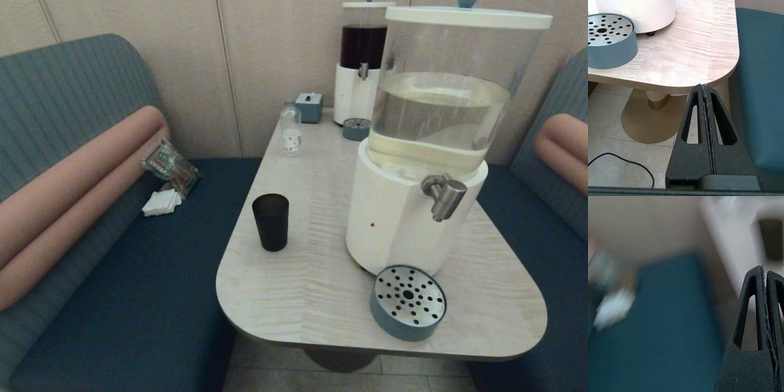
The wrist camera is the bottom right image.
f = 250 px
As for the cup seen at (771, 238) and the spot at (654, 296), the farther away is the spot at (654, 296).
A straight line from the cup seen at (771, 238) to the spot at (678, 213) would be one hundred four centimetres long.
The spot at (654, 276) is at a depth of one hundred forty-five centimetres.
From where the picture was taken, the spot at (670, 348) is about ninety-three centimetres away.
From where the picture was taken, the spot at (638, 254) is about one hundred sixty centimetres away.
Seen from the camera, the spot at (678, 213) lies at a depth of one hundred forty-eight centimetres.
